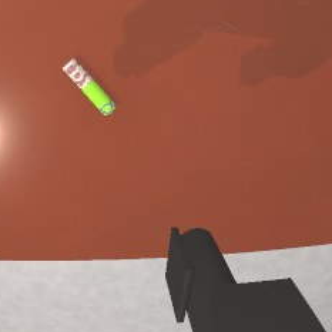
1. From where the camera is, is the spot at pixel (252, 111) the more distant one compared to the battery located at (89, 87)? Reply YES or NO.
YES
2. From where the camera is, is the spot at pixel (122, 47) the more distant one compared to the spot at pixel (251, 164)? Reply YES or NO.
NO
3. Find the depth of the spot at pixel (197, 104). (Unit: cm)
23.9
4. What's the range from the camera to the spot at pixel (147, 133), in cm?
24.1
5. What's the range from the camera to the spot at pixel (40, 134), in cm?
22.8
